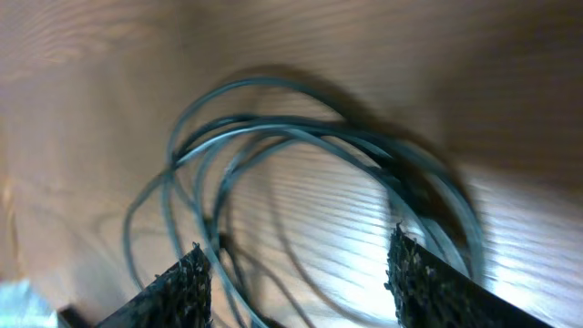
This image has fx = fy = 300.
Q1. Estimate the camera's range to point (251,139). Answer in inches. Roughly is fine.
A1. 8

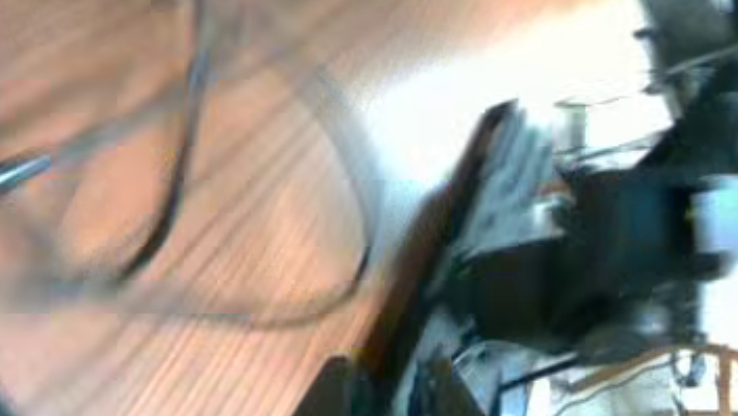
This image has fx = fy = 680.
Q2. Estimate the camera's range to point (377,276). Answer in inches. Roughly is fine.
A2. 16

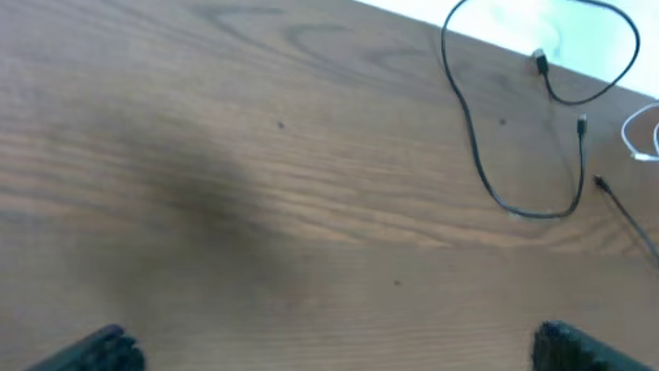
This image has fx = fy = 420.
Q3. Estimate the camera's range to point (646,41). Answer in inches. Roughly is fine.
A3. 28

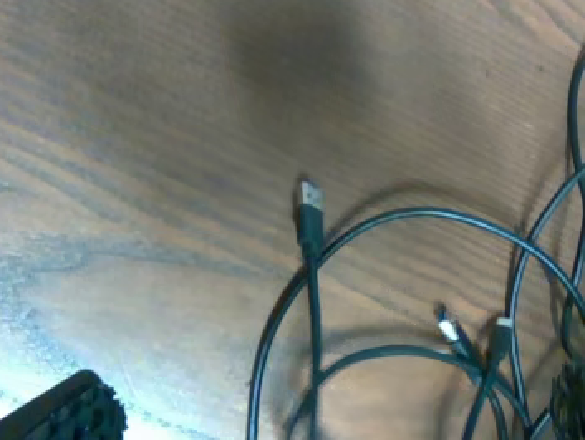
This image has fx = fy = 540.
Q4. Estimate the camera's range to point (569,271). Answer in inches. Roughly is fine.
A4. 12

